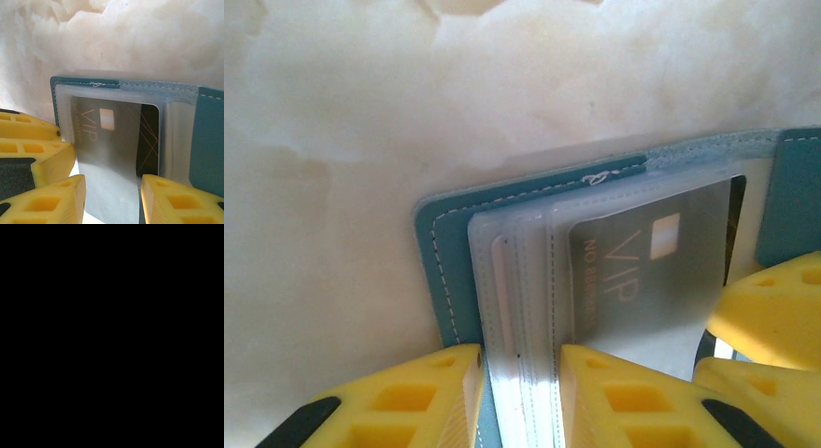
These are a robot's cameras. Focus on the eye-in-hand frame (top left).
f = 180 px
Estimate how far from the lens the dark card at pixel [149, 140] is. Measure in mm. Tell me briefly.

The distance between the lens and the dark card at pixel [149, 140] is 86 mm.

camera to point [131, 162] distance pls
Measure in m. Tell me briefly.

Looking through the camera, point [131, 162] is about 0.096 m away.

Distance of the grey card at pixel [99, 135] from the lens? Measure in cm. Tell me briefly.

The estimated depth of the grey card at pixel [99, 135] from the camera is 10.5 cm.

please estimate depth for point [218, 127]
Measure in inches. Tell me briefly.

The depth of point [218, 127] is 2.6 in.

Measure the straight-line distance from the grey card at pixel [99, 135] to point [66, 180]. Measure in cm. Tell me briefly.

Point [66, 180] lies at a distance from the grey card at pixel [99, 135] of about 3.2 cm.

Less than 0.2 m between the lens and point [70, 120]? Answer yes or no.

Yes.

